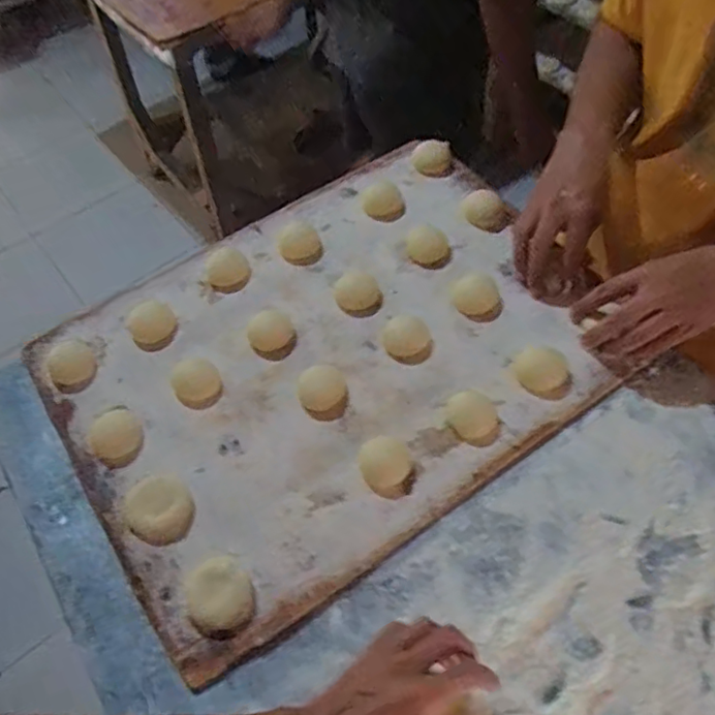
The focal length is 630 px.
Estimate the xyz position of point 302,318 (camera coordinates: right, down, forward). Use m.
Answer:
(-0.059, -0.041, 0.673)

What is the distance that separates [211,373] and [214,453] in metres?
0.089

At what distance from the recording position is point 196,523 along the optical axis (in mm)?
562

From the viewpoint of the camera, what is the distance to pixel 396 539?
552 millimetres

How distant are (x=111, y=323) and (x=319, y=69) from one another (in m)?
1.205

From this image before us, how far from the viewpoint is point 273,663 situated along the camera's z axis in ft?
1.663

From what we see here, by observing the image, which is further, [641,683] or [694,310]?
[694,310]

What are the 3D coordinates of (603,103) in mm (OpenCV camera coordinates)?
(288, -297, 737)

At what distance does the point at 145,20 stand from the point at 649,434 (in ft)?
5.064

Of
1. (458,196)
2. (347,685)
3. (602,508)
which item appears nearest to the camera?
(347,685)

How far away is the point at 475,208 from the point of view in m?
0.749

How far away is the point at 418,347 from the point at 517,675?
309mm

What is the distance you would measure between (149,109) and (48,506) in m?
1.758

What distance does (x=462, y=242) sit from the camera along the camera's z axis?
28.88 inches

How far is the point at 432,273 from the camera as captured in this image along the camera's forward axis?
0.712m

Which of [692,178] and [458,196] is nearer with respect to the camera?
[692,178]

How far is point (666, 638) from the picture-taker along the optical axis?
504 millimetres

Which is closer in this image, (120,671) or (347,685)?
(347,685)

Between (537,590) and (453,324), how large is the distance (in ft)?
0.898

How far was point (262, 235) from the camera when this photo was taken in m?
0.735

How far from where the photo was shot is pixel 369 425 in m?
0.606

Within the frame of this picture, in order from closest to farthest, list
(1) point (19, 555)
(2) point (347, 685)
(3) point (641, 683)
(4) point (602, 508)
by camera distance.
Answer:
(2) point (347, 685) → (3) point (641, 683) → (4) point (602, 508) → (1) point (19, 555)

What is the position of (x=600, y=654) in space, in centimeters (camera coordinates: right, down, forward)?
(19.3, 23.5, 50.0)
